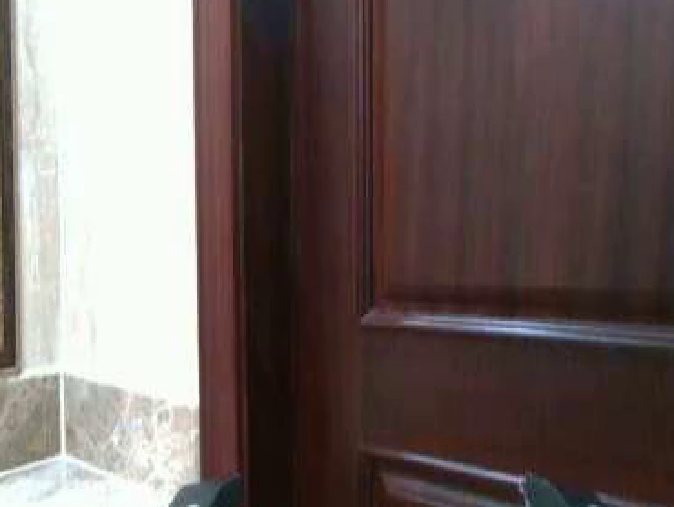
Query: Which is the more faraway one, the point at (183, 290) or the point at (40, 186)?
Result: The point at (40, 186).
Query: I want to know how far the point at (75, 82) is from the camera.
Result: It's 1043 millimetres away.
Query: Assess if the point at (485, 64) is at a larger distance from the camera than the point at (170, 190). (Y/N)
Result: N.
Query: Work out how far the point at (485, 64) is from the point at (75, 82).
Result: Around 715 millimetres, point to point.
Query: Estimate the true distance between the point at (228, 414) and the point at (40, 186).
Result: 512 millimetres
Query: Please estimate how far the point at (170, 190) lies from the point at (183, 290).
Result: Roughly 116 millimetres in a straight line.
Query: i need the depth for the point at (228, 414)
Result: I'd estimate 797 millimetres.
